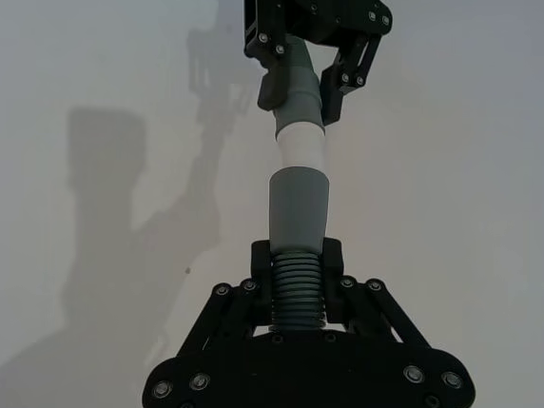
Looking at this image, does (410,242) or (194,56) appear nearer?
(194,56)

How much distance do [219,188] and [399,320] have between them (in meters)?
0.251

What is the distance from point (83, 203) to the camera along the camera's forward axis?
0.886 ft

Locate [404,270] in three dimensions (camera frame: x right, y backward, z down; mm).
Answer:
(152, -424, 77)

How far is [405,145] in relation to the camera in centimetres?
48.1

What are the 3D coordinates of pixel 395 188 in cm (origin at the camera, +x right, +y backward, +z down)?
(15.7, -47.2, -1.9)

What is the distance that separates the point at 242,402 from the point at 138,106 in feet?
0.866

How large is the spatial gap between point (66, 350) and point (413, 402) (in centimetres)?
24.7

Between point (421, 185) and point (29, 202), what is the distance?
40.1 cm

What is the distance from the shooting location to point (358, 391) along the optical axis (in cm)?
9.9

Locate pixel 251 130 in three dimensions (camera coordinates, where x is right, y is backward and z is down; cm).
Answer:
(-2.1, -38.8, -7.6)

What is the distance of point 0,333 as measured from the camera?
0.770 ft

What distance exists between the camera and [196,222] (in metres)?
0.340

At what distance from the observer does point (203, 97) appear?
34.6cm

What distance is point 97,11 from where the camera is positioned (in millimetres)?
283

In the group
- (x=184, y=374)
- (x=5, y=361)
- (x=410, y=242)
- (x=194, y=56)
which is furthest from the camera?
(x=410, y=242)

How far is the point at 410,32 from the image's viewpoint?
498mm

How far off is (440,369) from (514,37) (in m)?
0.523

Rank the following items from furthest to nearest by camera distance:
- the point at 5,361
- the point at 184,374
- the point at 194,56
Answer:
the point at 194,56 > the point at 5,361 > the point at 184,374

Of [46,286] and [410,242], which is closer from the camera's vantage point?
[46,286]

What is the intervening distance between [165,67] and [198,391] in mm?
287

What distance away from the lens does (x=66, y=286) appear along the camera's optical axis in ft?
0.855

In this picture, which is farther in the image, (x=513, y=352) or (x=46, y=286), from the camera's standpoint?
(x=513, y=352)
